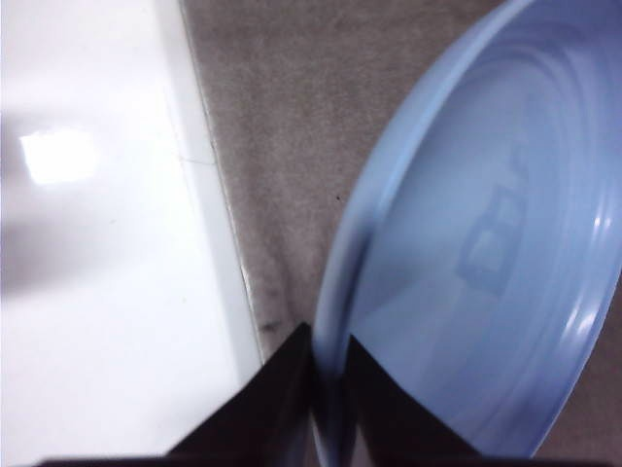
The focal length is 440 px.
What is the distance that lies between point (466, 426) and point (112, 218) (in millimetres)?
192

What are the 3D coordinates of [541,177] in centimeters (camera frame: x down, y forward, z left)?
(-2.2, 18.1, -9.2)

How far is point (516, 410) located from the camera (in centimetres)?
21.1

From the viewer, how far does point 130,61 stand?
8.48 inches

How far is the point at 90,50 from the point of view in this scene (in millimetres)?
211

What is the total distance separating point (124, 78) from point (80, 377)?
0.15 meters

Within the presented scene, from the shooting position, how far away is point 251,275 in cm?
22.7

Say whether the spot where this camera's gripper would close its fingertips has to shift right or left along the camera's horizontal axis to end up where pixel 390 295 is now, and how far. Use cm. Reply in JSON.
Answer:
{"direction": "right", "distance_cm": 2.4}

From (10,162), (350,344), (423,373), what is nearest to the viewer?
(350,344)

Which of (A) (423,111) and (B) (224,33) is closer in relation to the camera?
(A) (423,111)

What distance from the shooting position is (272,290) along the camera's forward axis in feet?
0.75

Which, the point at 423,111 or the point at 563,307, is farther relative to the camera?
the point at 563,307

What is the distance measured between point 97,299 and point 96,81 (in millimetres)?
105

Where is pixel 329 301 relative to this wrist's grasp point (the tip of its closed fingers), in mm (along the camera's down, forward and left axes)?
(-13, -17, -2)

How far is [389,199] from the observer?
10.0cm

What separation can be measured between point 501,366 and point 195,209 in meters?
0.17

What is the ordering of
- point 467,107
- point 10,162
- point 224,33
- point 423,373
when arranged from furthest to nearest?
point 224,33 → point 10,162 → point 423,373 → point 467,107

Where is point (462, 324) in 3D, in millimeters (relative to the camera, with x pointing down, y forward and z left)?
(39, 184, -60)

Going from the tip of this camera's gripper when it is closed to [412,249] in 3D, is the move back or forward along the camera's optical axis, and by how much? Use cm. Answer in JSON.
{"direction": "forward", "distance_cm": 3.1}

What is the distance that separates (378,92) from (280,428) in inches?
7.97

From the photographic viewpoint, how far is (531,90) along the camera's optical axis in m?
0.16

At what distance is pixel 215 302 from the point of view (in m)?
0.22

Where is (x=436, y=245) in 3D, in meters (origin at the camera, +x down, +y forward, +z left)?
(0.005, 0.161, -0.043)

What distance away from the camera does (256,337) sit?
0.752 feet

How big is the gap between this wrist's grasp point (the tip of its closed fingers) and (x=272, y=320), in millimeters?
111

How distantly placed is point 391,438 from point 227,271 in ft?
0.55

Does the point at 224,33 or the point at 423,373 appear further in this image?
the point at 224,33
